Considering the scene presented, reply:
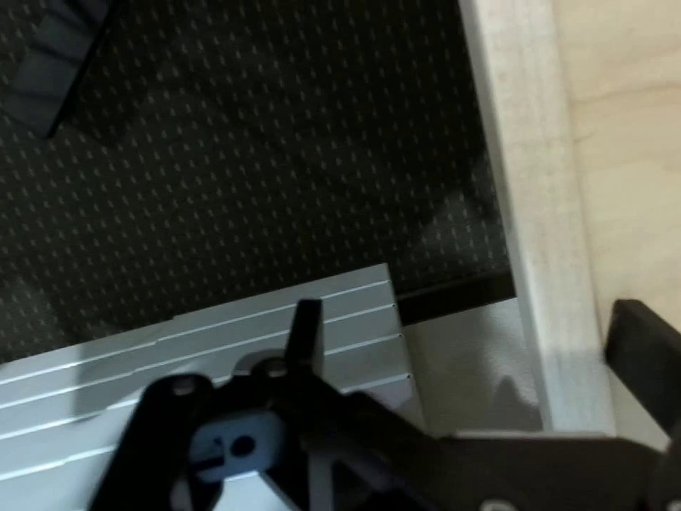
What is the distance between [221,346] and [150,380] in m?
0.080

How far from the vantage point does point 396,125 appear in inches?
32.10

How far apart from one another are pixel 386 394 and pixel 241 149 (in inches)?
21.30

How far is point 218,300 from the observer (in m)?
0.918

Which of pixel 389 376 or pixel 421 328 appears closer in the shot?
pixel 389 376

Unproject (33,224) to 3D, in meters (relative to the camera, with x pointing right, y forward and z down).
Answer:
(-0.500, 0.884, -0.050)

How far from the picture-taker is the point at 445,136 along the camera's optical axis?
2.680ft

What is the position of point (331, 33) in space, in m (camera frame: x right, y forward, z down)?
(-0.012, 0.779, -0.331)

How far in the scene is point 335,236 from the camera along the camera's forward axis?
87.7 cm

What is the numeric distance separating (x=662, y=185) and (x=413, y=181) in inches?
27.33

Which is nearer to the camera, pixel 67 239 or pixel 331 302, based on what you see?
pixel 331 302

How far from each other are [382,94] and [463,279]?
33.4cm

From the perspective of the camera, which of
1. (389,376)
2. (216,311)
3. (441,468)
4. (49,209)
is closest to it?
(441,468)

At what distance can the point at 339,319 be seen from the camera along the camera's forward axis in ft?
1.884

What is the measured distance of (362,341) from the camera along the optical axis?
510 millimetres

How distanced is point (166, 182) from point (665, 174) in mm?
803

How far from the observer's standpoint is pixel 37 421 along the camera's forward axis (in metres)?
0.557

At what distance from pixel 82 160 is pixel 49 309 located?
0.274 metres

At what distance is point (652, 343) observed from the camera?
0.132 m

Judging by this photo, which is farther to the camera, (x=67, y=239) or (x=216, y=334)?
(x=67, y=239)

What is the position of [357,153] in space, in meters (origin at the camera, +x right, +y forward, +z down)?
(0.028, 0.831, -0.163)

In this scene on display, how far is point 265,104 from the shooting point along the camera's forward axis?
32.03 inches

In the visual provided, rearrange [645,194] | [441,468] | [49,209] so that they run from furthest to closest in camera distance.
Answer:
[49,209] → [645,194] → [441,468]
